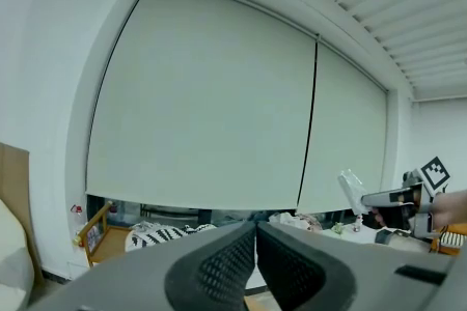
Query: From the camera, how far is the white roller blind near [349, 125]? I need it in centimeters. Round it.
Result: 180
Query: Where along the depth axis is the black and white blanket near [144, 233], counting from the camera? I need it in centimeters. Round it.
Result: 64
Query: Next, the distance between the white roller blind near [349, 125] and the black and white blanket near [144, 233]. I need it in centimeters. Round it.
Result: 221
